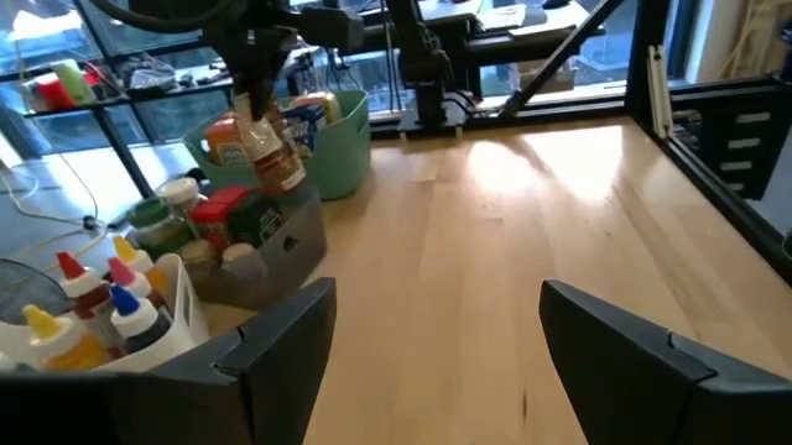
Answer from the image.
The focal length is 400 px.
Give the two-axis move, ignoring depth, that centers the gripper on the small bottle at 67,346.
25.6 cm left, then 12.8 cm down
Along the gripper's pointing direction, how far is the fingertip plane from the small bottle at 67,346?
Roughly 14.7 cm
which way to nudge the arm for the yellow-tipped bottle at 136,258, left or right
Left
